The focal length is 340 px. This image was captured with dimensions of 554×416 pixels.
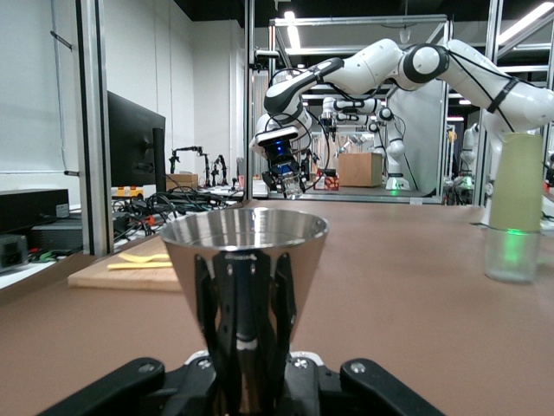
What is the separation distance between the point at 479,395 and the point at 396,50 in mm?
843

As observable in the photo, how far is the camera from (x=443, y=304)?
44.3 centimetres

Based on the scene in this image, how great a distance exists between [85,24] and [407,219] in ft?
3.549

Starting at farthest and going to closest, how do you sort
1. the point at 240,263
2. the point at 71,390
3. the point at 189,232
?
1. the point at 71,390
2. the point at 189,232
3. the point at 240,263

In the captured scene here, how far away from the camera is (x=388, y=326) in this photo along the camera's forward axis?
0.378m

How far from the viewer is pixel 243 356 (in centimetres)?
9.3

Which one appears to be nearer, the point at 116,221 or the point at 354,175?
the point at 116,221

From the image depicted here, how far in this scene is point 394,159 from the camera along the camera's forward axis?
2.964 m

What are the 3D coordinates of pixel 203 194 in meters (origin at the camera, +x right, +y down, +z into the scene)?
(-0.374, -0.084, 1.644)

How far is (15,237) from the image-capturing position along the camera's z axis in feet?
1.868

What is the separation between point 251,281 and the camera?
0.084 m

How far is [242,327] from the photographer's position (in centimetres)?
8.9

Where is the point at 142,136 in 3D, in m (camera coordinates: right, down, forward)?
(-0.549, -0.299, 1.329)

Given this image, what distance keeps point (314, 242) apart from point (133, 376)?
0.246 feet

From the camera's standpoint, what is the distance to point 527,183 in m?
0.503

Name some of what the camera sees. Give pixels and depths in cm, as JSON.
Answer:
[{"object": "cup", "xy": [245, 260], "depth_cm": 8.2}]

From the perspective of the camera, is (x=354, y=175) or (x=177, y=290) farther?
(x=354, y=175)

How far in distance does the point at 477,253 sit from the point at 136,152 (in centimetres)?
117.9
